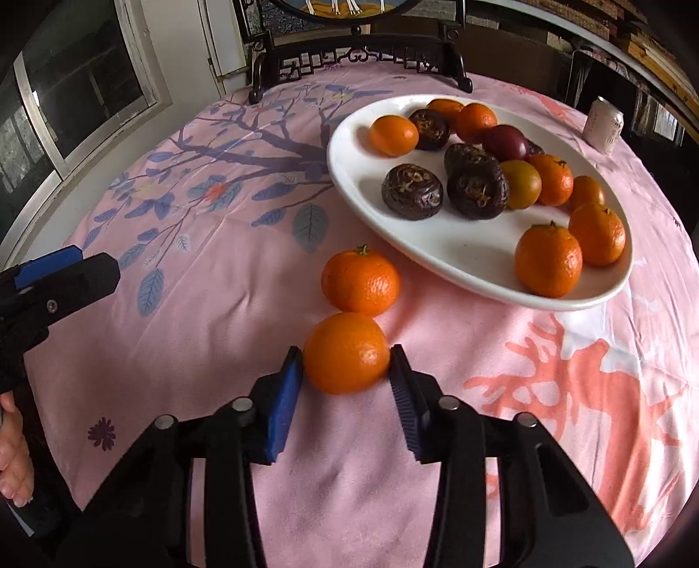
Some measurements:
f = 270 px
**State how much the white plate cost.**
I can't tell the plate's price from the photo.

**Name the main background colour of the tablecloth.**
Light pink.

**Give me the depth of pixel column 291, row 232. [centimeters]**
17.4 cm

**When you look at this photo, can you tell me which of the two, pixel column 348, row 303 or pixel column 305, row 71, is positioned farther away from the camera that took it?**
pixel column 305, row 71

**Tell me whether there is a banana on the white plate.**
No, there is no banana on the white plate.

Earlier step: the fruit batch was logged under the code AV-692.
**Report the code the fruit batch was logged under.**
The fruit batch was logged under the code AV-692.

**Please identify which of the small round orange mandarin at column 347, row 351 and the pink worktop at column 218, row 332 is nearest the camera.**
the small round orange mandarin

